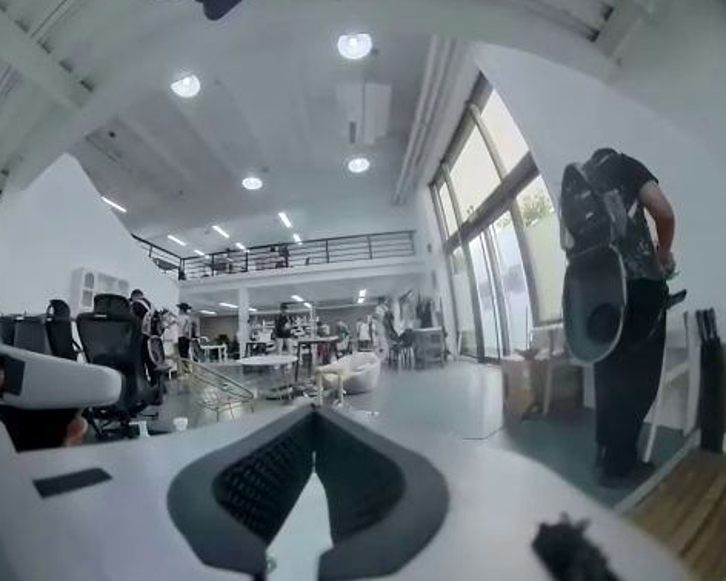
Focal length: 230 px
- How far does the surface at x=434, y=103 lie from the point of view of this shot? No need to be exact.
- Maybe 359 centimeters.
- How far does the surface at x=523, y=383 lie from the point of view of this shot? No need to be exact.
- Maybe 172 centimeters.
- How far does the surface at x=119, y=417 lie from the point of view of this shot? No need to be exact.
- Maybe 86 centimeters.
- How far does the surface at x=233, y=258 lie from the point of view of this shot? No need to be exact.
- Maybe 650 centimeters.
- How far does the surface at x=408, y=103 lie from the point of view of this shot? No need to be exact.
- Maybe 413 centimeters.
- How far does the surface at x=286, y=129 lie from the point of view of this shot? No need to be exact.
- Maybe 458 centimeters.
